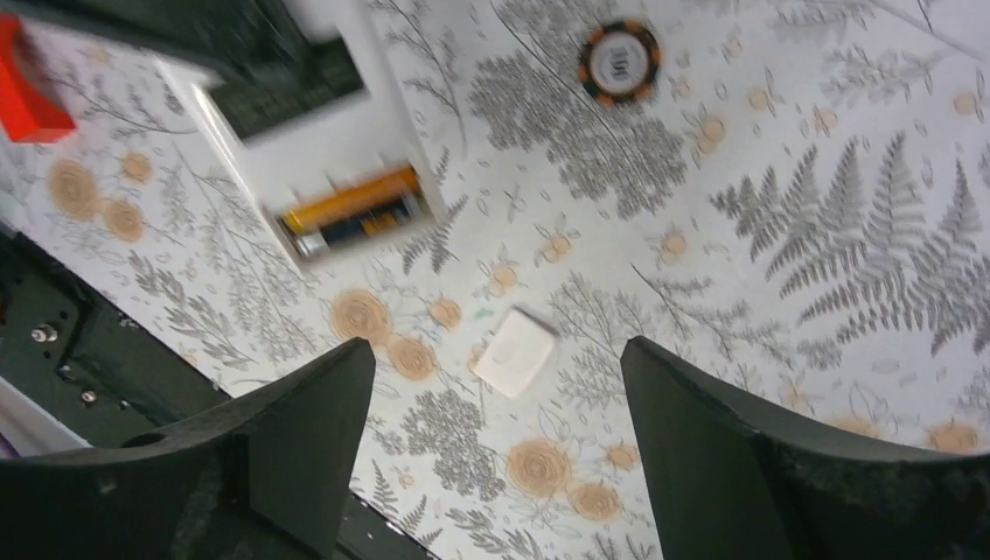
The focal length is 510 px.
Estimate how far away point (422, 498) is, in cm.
34.6
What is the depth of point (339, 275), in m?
0.312
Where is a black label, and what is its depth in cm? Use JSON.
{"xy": [256, 105], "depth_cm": 13.0}
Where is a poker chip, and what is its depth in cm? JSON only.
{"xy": [620, 53], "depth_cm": 24.8}
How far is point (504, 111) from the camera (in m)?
0.267
